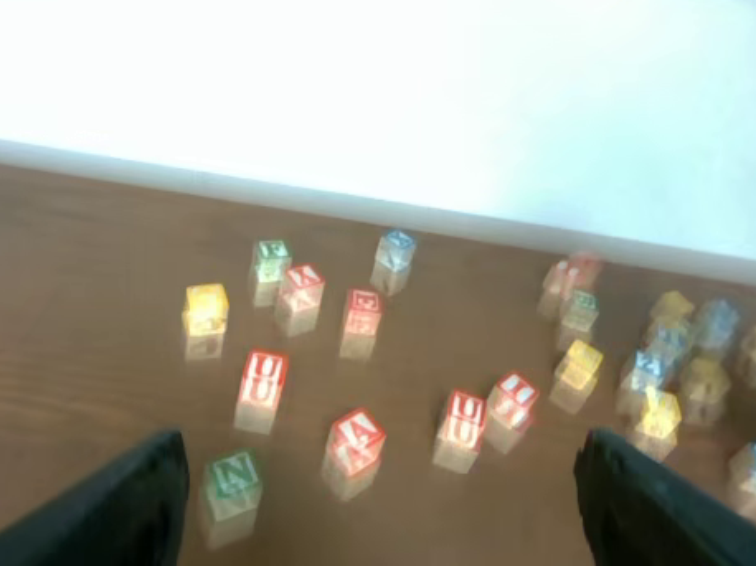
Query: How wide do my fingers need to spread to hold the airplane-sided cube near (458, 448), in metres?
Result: around 0.033 metres
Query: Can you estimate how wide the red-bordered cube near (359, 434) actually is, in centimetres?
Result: around 3.8 centimetres
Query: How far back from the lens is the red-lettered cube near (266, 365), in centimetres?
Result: around 40.7 centimetres
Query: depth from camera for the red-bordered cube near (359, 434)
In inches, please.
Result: around 15.0 inches
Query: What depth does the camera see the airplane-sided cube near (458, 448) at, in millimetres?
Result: around 428 millimetres
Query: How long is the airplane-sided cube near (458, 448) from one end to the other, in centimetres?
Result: around 6.0 centimetres
